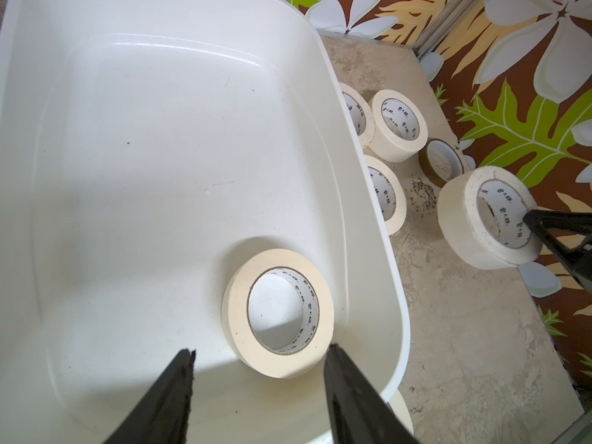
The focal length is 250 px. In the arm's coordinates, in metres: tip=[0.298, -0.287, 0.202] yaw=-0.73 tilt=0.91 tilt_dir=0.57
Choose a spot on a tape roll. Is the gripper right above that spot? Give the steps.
Tape roll: pixel (288, 361)
Going straight down, the gripper lands at: (205, 345)
Offset right in the image ≈ 0.076 m
Offset up in the image ≈ -0.013 m
Image right, in the arm's axes = (cos(yaw), sin(yaw)) = (cos(-0.73), sin(-0.73)) = (0.745, -0.667)
Image up, in the arm's axes = (-sin(yaw), cos(yaw)) = (0.667, 0.745)
Move = offset right × image right + offset up × image up = 0.076 × (0.745, -0.667) + (-0.013) × (0.667, 0.745) = (0.048, -0.060) m
Target = tip + move = (0.298, -0.287) + (0.048, -0.060) = (0.346, -0.347) m
Distance to move = √(0.048² + (-0.060)²) = 0.077 m
Lined up (within 0.02 m)? 0.077 ≥ 0.02, so no
